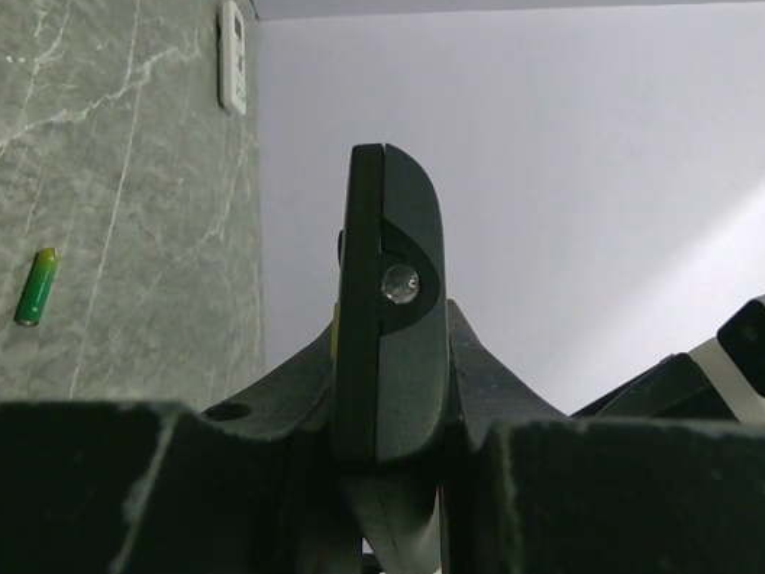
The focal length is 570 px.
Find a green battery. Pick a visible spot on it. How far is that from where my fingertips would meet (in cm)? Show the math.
Where the fingertips would meet: pixel (408, 307), depth: about 14.9 cm
Green battery: pixel (29, 312), depth: about 28.9 cm
Forward = object depth - fingertip depth = 28.9 - 14.9 = 14.0 cm
Right of the fingertips: about -20.1 cm
Down from the fingertips: about 2.0 cm
Straight-line distance = sqrt(forward^2 + right^2 + down^2) = sqrt(14.0^2 + (-20.1)^2 + 2.0^2) = 24.6 cm
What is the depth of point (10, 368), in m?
0.282
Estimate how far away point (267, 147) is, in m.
0.879
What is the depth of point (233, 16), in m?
0.669
